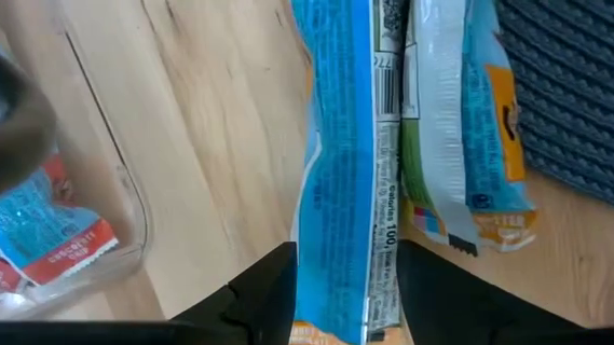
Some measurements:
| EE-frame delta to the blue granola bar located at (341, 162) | 0.1 inches left; 1.2 inches up; 0.1 inches forward. |
